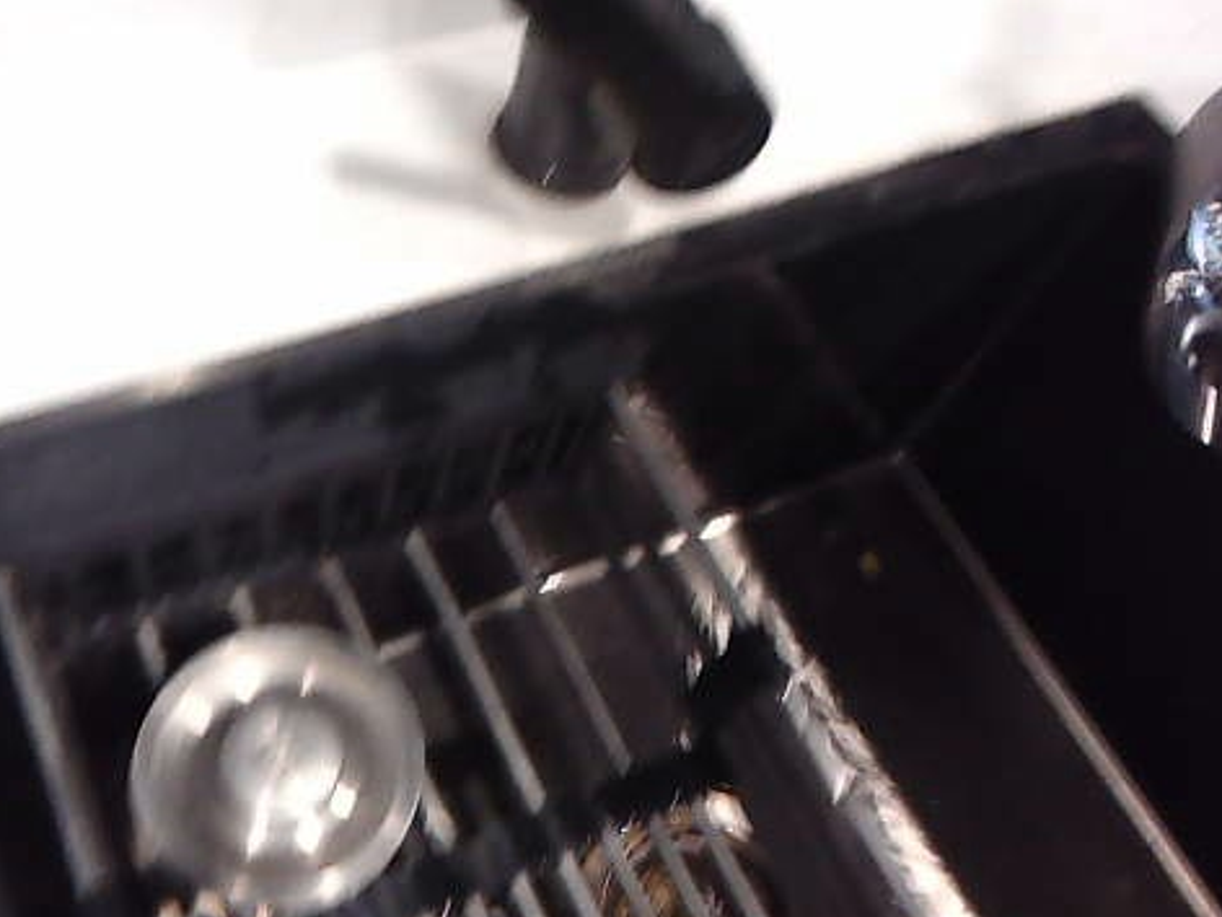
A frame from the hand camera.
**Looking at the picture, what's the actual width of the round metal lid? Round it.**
3 in

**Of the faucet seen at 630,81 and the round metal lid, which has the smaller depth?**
The faucet

